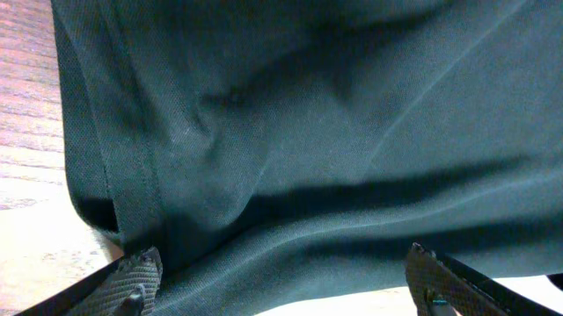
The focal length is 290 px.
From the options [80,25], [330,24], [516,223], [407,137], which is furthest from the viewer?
[516,223]

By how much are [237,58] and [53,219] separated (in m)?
0.113

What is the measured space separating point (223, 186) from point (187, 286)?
5.3cm

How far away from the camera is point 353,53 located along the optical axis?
0.454ft

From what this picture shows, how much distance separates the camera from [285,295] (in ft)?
0.554

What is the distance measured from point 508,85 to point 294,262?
0.554ft

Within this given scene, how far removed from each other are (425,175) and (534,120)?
0.084 metres

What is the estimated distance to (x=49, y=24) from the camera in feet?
0.348

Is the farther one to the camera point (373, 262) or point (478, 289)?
point (373, 262)

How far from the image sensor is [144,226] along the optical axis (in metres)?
0.133

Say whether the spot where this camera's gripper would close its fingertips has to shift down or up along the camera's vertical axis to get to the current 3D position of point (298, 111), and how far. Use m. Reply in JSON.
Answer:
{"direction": "up", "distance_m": 0.056}

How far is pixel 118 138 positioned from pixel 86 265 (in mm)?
73

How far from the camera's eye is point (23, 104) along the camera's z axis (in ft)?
0.369

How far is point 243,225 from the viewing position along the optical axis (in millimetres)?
154

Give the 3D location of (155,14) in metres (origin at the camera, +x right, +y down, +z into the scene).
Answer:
(-0.051, -0.057, 0.112)

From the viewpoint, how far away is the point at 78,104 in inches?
4.57

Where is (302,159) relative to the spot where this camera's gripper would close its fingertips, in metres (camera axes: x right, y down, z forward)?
(0.011, -0.033, 0.055)

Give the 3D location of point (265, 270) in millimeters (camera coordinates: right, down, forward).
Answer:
(-11, 64, 163)

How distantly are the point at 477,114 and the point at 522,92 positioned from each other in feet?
0.108

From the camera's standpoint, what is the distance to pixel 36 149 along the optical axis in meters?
0.119

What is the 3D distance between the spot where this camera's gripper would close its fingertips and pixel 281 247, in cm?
7.1

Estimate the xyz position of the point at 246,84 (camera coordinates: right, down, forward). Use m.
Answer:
(-0.017, -0.034, 0.132)

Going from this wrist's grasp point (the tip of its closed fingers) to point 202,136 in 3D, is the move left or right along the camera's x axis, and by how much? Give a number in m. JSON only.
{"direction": "left", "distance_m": 0.036}

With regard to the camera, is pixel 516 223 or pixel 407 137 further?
pixel 516 223

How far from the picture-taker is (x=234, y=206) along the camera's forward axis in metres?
0.145

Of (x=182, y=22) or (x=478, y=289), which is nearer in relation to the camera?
(x=478, y=289)

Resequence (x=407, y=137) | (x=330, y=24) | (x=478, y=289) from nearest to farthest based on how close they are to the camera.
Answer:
1. (x=478, y=289)
2. (x=330, y=24)
3. (x=407, y=137)
